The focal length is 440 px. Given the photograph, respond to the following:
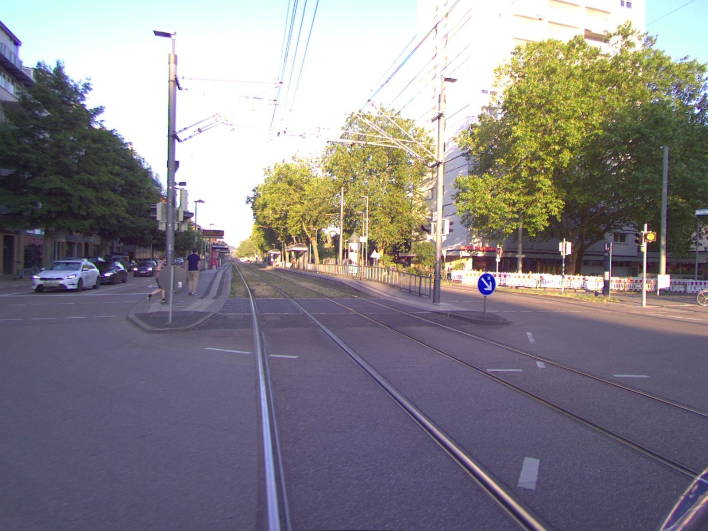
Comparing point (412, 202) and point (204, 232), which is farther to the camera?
point (412, 202)

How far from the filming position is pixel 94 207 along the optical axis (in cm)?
2933

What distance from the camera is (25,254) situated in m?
38.1

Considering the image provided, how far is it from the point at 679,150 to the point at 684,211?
193 inches

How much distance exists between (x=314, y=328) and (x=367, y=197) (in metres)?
46.0

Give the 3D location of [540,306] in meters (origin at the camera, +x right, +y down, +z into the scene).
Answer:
(7.10, 1.49, 16.73)

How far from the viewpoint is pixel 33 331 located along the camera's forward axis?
29.5 feet

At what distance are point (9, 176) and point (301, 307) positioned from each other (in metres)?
26.4

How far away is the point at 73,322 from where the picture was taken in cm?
1010

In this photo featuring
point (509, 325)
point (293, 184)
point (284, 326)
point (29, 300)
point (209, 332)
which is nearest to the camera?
point (209, 332)

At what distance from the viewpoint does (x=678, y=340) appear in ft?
29.4

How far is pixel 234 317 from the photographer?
11.0 meters

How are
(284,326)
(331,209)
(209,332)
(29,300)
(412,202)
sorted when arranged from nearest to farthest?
(209,332) < (284,326) < (29,300) < (412,202) < (331,209)

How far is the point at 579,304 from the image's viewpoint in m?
18.4

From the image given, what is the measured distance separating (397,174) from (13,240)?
39710mm

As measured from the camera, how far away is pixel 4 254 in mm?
35698

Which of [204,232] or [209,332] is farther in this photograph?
[204,232]

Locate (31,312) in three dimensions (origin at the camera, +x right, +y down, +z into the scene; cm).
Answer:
(-872, 121, 1195)

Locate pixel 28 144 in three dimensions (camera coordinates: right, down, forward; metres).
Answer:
(-19.97, -7.13, 27.03)

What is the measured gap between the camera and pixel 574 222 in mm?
48644

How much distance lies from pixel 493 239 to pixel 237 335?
48.0m

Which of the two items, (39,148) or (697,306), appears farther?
(39,148)

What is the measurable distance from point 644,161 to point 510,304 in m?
22.9
